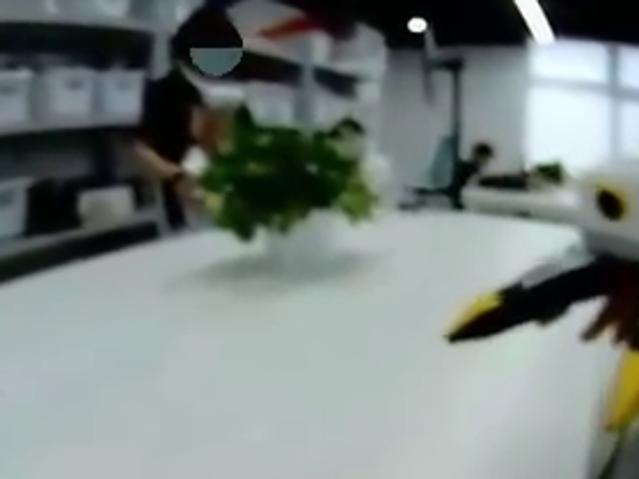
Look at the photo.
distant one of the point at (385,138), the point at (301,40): The point at (385,138)
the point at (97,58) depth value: 2.55 meters
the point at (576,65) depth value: 4.39 meters
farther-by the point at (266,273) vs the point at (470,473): 0.63 meters
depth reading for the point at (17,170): 2.36 meters
